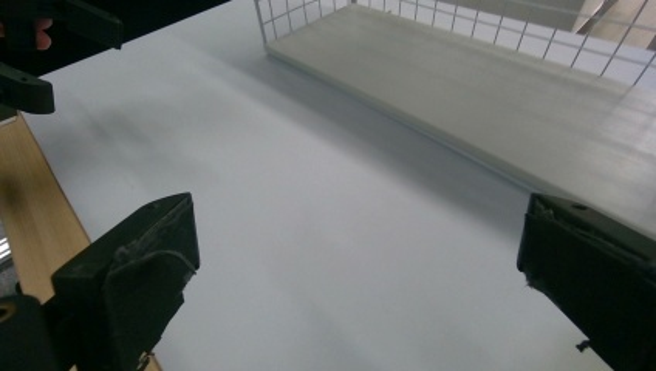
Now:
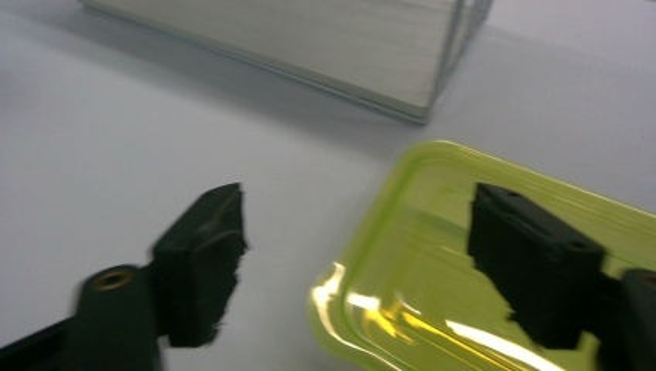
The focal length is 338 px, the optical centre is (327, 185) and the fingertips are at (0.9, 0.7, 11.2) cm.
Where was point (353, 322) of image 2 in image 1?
out of view
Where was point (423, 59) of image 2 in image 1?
[646, 168]
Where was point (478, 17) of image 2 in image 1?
out of view
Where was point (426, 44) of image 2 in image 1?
[649, 149]
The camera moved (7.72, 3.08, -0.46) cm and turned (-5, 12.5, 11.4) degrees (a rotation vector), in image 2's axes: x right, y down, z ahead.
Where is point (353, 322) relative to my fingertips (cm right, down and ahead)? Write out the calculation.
Match in image 1: out of view, so can't triangulate
Depth by eye: about 17.1 cm
Right of the camera = (x - centre x) * depth / focal length = (353 - 327) * 17.1 / 338 = 1.3 cm
Down from the camera = (y - centre y) * depth / focal length = (322 - 185) * 17.1 / 338 = 6.9 cm
From the fingertips = (right, down, depth) - fingertips = (1.3, 6.9, 17.1) - (0.9, 0.7, 11.2) = (0.4, 6.2, 5.9) cm
Would closing now pinch that exact spot? no
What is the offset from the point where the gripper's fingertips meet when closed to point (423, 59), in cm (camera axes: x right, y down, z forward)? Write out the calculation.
Match in image 1: (646, 168)
Lens distortion: small
Without the rotation = (646, 168) rotated by (5, -12.5, -11.4) degrees = (522, 96)
Disparity in x = 522 - 423 = 99 px
Pixels from centre = 522 - 327 = 195 px
Depth = (focal length * move right - pixels from centre * move ahead) / disparity = (338 * 7.72 - 195 * (-0.46)) / 99 = (2609.36 - (-89.7)) / 99 = 2699.06 / 99 = 27.3 cm
Right of the camera = (x - centre x) * depth / focal length = (423 - 327) * 27.3 / 338 = 7.8 cm
Down from the camera = (y - centre y) * depth / focal length = (59 - 185) * 27.3 / 338 = -10.2 cm
From the fingertips = (right, down, depth) - fingertips = (7.8, -10.2, 27.3) - (0.9, 0.7, 11.2) = (6.9, -10.9, 16.1) cm
Would closing now pinch that exact spot? no
